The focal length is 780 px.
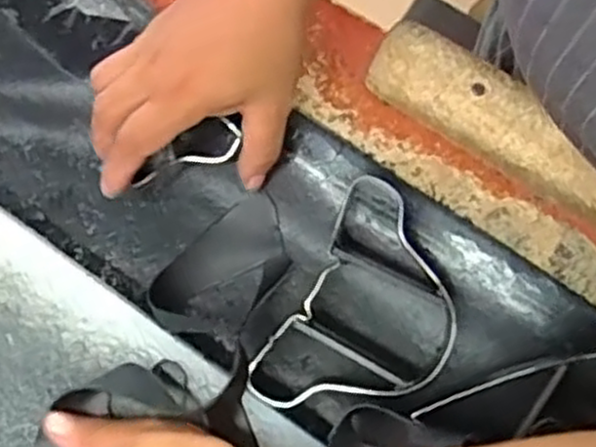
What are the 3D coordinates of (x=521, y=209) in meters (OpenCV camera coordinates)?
(0.129, -0.008, 0.447)

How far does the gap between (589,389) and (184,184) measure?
0.264m

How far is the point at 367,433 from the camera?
408 mm

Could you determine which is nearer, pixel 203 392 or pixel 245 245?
pixel 203 392

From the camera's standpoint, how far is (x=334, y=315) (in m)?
0.460

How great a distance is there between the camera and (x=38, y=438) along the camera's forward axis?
410mm

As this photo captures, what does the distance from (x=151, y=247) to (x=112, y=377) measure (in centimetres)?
9.3

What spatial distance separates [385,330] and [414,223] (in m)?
0.065

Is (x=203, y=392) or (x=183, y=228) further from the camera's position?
(x=183, y=228)

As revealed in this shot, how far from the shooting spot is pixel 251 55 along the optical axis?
398 millimetres

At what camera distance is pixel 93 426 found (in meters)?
0.395

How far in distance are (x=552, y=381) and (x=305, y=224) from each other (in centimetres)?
16.2

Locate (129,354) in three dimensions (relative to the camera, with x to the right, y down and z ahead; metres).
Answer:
(-0.090, 0.070, 0.423)

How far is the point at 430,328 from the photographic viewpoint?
449mm

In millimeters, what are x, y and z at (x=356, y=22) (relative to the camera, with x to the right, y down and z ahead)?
(36, -122, 474)

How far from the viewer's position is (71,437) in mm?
394

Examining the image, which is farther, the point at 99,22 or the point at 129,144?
the point at 99,22

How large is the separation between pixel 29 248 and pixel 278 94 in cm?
16.4

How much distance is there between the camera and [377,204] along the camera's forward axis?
1.470 ft

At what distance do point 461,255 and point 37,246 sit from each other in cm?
23.8

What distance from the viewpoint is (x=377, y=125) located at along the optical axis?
1.516 ft
